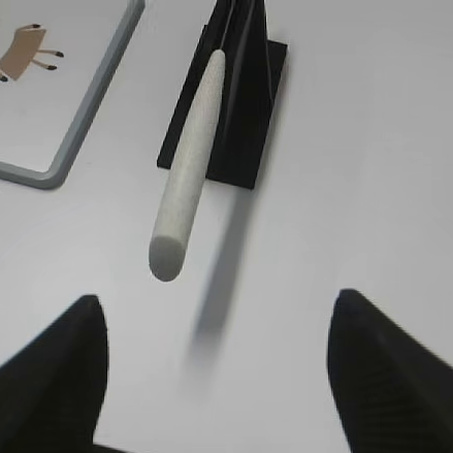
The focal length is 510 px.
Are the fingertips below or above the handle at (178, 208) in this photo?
Below

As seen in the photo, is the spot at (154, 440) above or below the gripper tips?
Below

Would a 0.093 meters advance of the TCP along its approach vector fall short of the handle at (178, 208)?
Yes

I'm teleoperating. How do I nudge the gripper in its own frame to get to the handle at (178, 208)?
Left 0.019 meters, down 0.021 meters, forward 0.131 meters

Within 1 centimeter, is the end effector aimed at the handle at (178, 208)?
No

